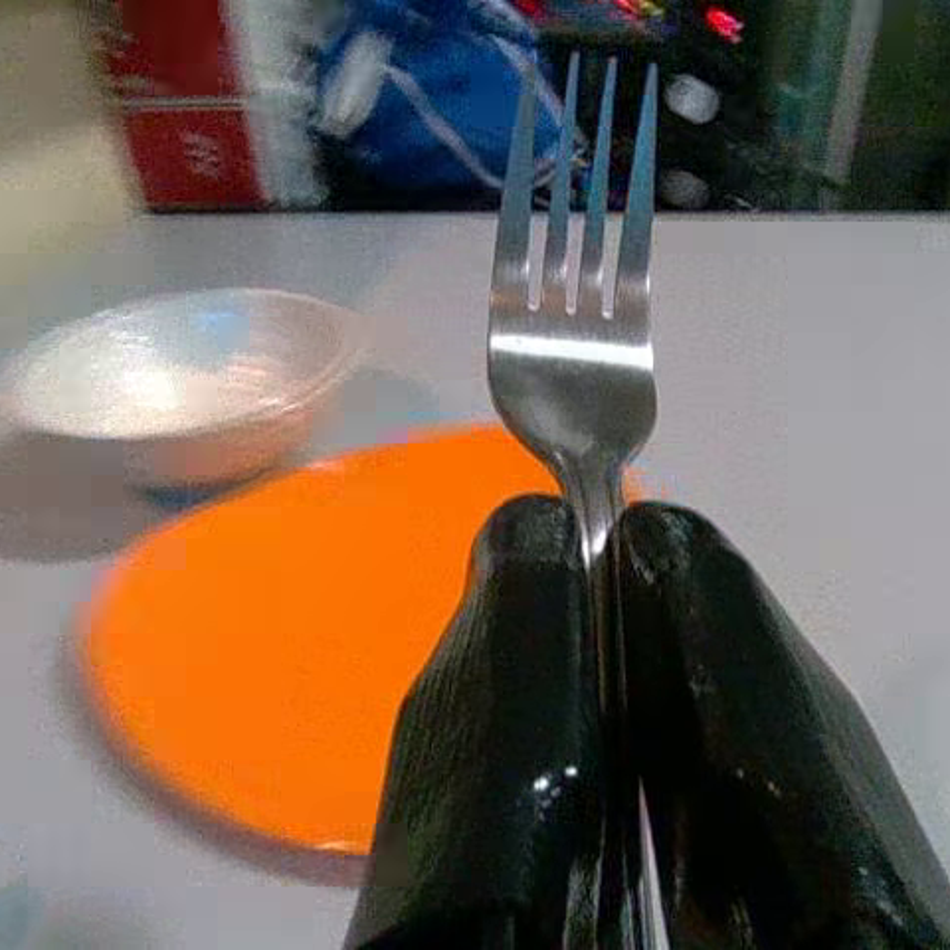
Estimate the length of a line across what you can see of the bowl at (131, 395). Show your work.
Actual size ≈ 15.0 cm
Endpoints: (3, 408), (344, 374)
Size in the image = √((344 - 3)² + (408 - 374)²) = 343 px
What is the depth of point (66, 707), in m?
0.27
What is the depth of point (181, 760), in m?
0.25
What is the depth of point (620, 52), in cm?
98.5
